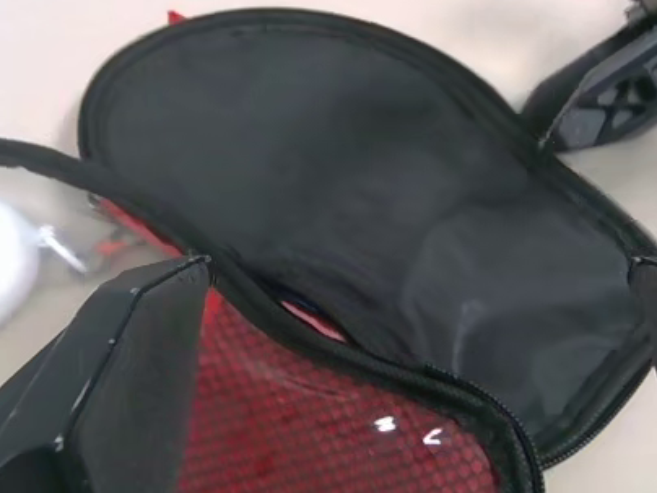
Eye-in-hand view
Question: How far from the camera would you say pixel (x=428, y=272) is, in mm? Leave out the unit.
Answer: 234

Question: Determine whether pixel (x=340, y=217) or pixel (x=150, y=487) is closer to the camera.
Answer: pixel (x=150, y=487)

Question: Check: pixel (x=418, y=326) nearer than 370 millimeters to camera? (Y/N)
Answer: Y

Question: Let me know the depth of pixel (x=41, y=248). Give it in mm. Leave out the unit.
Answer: 220

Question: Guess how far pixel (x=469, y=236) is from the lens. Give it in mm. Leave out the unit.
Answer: 247

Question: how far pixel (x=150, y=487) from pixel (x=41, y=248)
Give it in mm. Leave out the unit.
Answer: 163

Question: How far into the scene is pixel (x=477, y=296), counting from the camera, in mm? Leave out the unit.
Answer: 228

